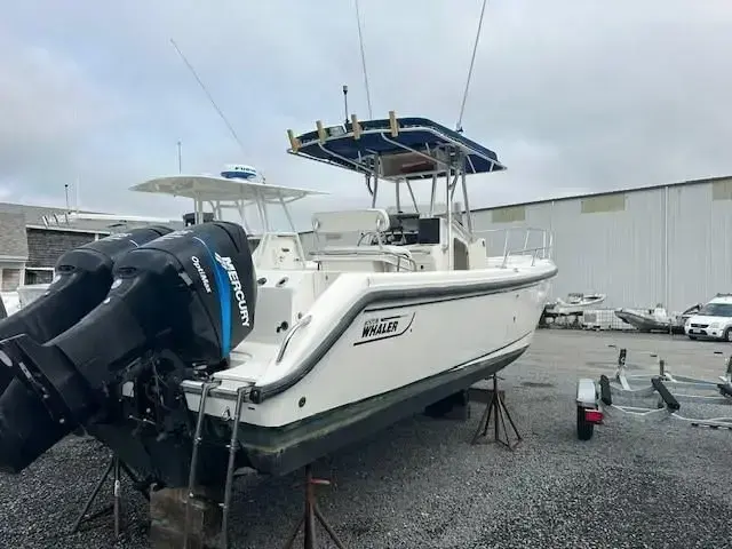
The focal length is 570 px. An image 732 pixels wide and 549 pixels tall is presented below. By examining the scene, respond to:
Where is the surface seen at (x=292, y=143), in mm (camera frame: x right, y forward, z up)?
(-740, 5746, 1313)

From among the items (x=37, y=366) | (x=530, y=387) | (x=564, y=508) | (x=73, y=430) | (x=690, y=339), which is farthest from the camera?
(x=690, y=339)

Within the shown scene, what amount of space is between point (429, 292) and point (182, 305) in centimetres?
159

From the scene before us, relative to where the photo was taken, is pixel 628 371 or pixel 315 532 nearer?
pixel 315 532

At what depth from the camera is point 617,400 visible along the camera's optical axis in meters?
5.29

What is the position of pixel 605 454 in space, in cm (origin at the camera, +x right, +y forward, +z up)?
(195, 465, -146)

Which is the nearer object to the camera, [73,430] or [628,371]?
[73,430]

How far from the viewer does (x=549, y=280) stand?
6625 mm

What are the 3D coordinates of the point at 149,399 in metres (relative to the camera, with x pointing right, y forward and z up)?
(-1.01, 2.68, -0.59)

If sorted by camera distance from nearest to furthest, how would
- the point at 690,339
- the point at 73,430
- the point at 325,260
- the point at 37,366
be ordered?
1. the point at 37,366
2. the point at 73,430
3. the point at 325,260
4. the point at 690,339

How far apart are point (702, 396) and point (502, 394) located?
1723 mm

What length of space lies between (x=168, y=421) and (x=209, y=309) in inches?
21.9

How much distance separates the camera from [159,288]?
259 centimetres

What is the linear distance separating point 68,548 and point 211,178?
9.64 feet

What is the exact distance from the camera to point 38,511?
3582mm

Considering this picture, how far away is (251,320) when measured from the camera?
2.95 m

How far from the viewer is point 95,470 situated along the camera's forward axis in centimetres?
439

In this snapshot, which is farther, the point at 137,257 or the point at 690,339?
the point at 690,339

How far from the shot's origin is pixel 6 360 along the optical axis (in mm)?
2238

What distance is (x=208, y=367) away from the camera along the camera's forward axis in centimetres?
279

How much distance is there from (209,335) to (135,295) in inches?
14.9

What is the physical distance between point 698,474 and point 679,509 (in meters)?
0.78

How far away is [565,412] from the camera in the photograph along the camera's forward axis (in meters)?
6.06
